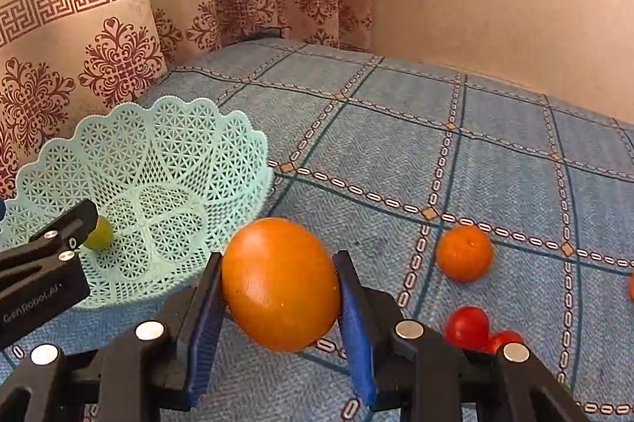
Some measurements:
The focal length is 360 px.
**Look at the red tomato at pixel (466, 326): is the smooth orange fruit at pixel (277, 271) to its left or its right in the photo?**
left

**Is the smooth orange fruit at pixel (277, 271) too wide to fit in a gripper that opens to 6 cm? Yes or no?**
no

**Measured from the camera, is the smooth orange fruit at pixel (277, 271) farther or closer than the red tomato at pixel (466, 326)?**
closer

